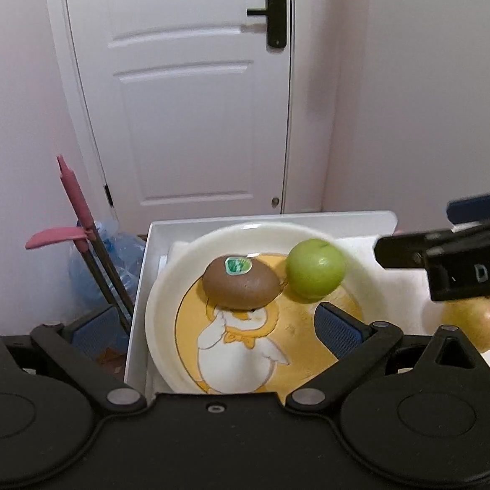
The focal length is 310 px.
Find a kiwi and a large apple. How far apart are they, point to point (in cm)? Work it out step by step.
Kiwi: at (235, 282), depth: about 24.5 cm
Large apple: at (315, 265), depth: about 24.2 cm
Difference across the image: about 6.5 cm
Depth difference = 24.5 - 24.2 = 0.3 cm
Straight-line distance = sqrt(difference across the image^2 + depth difference^2) = sqrt(6.5^2 + 0.3^2) = 6.5 cm
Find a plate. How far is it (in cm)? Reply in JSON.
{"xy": [177, 282], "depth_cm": 26.8}
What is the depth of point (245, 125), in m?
1.122
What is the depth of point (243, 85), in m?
1.016
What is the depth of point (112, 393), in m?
0.061
